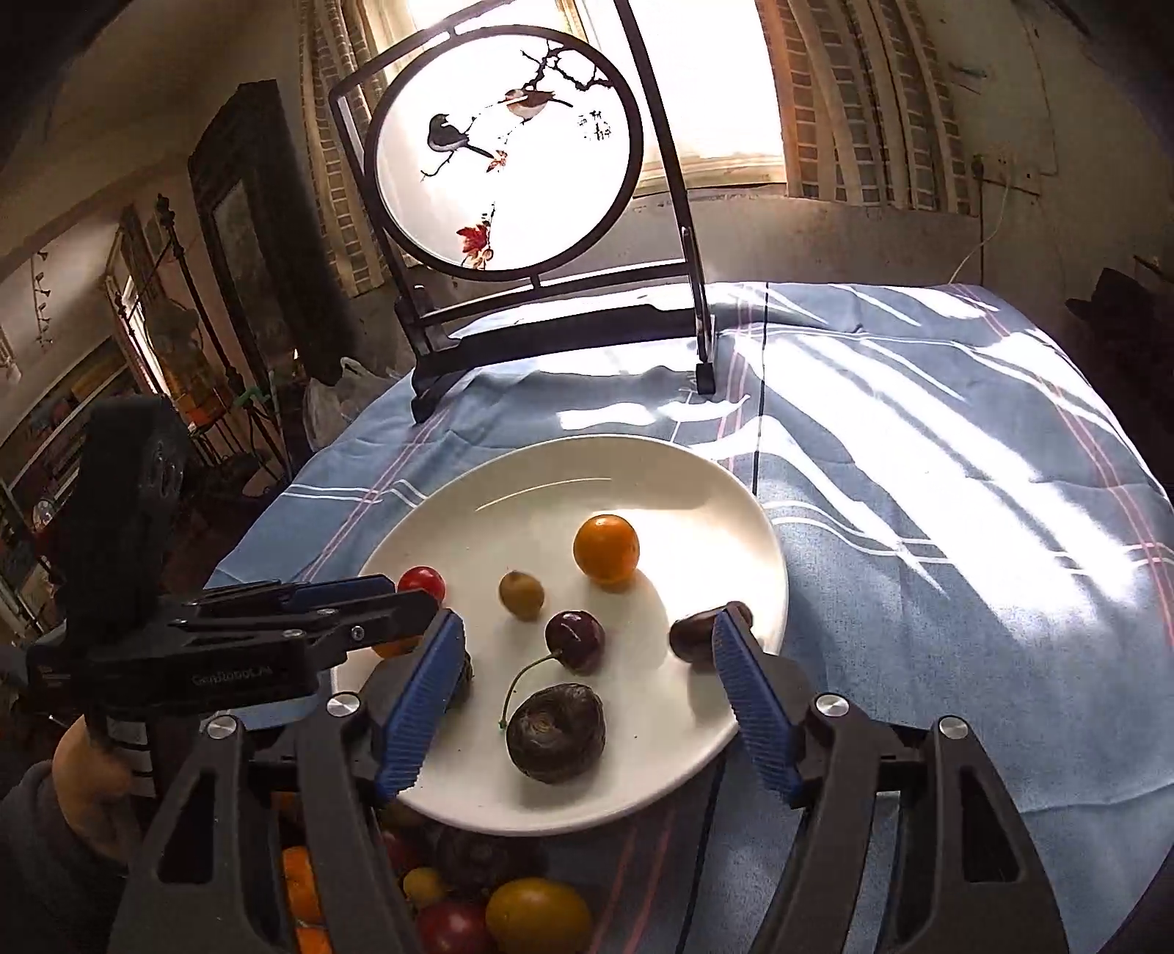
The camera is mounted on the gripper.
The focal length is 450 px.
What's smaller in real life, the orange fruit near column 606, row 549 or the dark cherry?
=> the dark cherry
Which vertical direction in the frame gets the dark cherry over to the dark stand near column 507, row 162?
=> up
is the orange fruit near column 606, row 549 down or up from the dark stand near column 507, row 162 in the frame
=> down
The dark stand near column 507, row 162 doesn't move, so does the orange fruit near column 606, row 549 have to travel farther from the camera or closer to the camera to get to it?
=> farther
